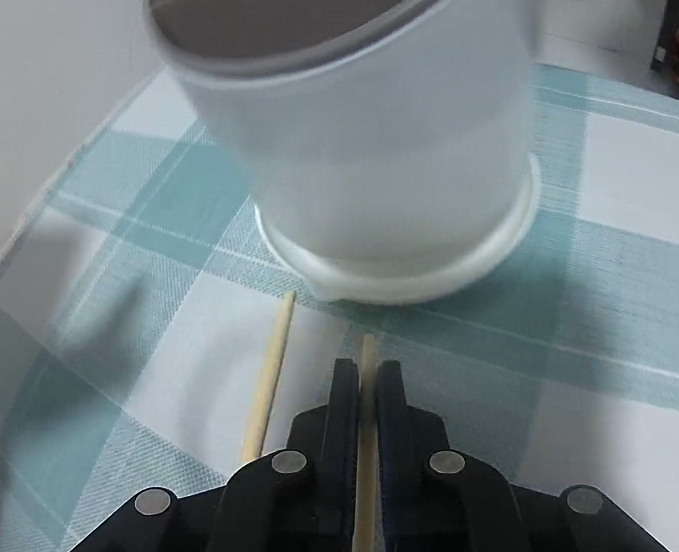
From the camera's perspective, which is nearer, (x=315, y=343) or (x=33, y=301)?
(x=315, y=343)

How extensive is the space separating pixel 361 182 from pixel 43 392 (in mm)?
185

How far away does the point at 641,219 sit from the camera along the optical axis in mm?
152

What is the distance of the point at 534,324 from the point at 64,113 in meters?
0.477

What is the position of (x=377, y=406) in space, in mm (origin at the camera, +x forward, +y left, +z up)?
(101, -9, -31)

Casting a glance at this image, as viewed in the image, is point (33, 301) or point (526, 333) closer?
point (526, 333)

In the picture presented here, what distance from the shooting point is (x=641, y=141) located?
17.2cm

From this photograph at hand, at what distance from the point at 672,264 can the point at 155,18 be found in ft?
0.650

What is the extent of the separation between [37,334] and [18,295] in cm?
4.0

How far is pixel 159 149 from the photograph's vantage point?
0.246 meters

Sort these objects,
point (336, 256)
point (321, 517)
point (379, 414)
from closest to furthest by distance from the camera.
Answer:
point (321, 517) → point (379, 414) → point (336, 256)

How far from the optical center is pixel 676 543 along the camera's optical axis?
93mm

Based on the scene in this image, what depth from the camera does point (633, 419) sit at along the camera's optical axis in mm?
117

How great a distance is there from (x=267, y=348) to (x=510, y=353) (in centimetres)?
8.7

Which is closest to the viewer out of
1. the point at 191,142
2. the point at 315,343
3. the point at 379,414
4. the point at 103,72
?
the point at 379,414

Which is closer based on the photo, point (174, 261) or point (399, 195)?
point (399, 195)

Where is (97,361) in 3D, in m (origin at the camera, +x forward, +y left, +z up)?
(0.179, 0.111, -0.039)

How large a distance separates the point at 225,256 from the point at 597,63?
39.20 inches

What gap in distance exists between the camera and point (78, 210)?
0.774 feet

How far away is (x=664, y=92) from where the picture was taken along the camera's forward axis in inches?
28.13

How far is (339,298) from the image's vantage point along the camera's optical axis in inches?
6.44

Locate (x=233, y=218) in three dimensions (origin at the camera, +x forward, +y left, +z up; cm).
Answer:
(20.3, 5.0, 2.6)

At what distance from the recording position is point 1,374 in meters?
0.187
